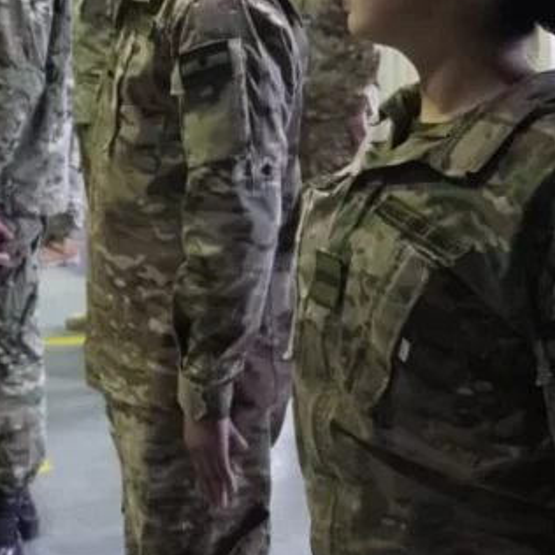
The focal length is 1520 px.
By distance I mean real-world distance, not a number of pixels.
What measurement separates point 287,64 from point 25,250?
154 centimetres

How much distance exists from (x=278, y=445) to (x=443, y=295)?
141 inches

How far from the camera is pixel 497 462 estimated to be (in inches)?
62.7

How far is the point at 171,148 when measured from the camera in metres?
2.62

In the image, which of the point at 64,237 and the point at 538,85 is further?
the point at 64,237

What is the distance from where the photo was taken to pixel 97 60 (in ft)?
20.0

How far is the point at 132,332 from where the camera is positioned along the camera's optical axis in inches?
107

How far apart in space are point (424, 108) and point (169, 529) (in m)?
1.17

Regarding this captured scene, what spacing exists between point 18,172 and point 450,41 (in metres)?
2.33

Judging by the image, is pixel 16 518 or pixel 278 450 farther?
pixel 278 450

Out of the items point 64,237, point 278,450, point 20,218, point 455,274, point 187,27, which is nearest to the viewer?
point 455,274

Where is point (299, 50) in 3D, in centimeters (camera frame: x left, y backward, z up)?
(-4, -258, 39)

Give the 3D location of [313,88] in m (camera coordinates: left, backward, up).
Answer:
(-0.13, -5.73, 0.71)

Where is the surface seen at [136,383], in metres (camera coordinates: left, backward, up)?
(0.24, -2.70, -0.18)

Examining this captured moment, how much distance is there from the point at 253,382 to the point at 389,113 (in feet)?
3.26

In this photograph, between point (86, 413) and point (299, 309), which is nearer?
point (299, 309)

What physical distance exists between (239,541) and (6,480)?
62.1 inches

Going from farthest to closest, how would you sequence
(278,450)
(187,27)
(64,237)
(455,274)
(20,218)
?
(64,237) → (278,450) → (20,218) → (187,27) → (455,274)

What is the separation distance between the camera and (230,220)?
2.43 meters

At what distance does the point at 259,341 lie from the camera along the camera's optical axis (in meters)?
2.65

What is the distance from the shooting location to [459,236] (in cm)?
156

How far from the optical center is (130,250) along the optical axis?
271cm

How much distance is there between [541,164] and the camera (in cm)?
153
